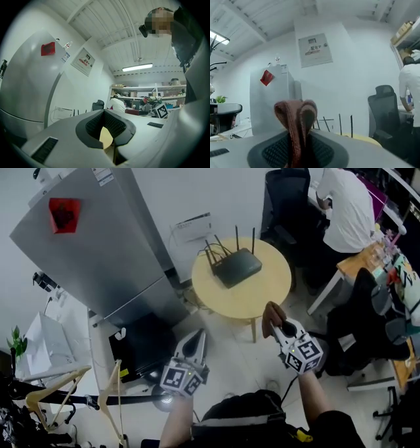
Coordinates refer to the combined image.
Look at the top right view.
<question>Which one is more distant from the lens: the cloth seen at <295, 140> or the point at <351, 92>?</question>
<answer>point at <351, 92></answer>
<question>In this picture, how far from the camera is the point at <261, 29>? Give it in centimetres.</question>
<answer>143.5</answer>
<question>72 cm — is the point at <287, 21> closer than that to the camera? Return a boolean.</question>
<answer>False</answer>
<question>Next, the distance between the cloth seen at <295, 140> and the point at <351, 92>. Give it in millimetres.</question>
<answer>1064</answer>
